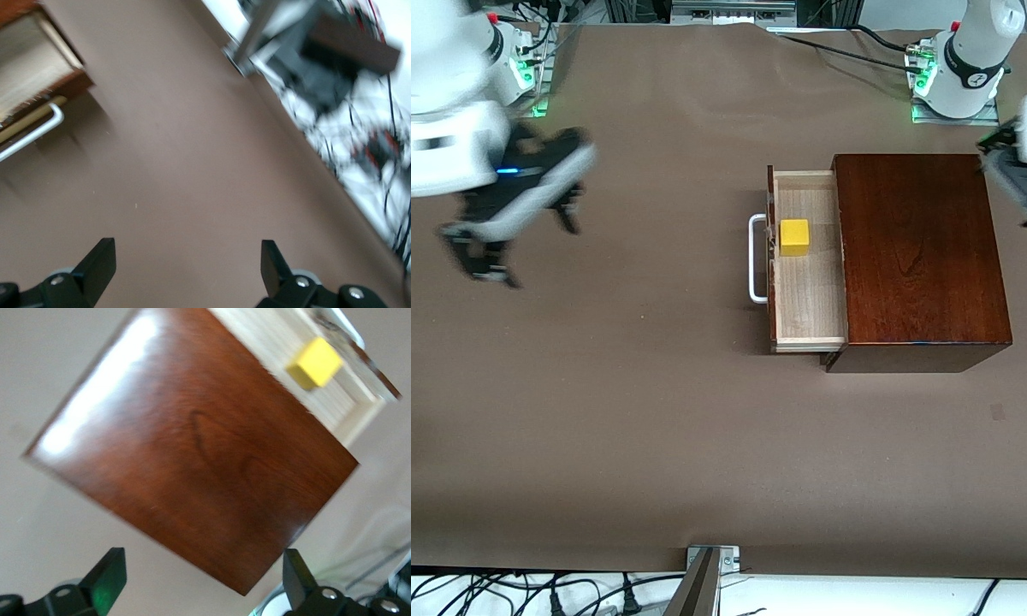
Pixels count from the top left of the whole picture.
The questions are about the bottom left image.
Q1. What is the distance between the camera and the spot at (98, 595)? I need it in cm.
A1. 11.8 centimeters or so.

Q2. What is the distance between the camera and the block at (314, 363)? I need it in cm.
A2. 38.6 centimeters or so.

Q3. What is the distance between the camera and the spot at (139, 395)? I need it in cm.
A3. 30.7 centimeters or so.

Q4. What is the distance between the camera and the spot at (400, 362)? I need it in cm.
A4. 57.5 centimeters or so.

Q5. What is the distance between the camera and the spot at (182, 554)? I need it in cm.
A5. 35.8 centimeters or so.

Q6. What is the distance between the camera and the spot at (286, 310)? I need it in cm.
A6. 39.0 centimeters or so.

Q7. Tell me the distance from the viewpoint to the spot at (311, 547). I need it in cm.
A7. Roughly 63.8 centimeters from the viewpoint.

Q8. Estimate depth: the spot at (134, 367). I need it in cm.
A8. About 30.1 centimeters.

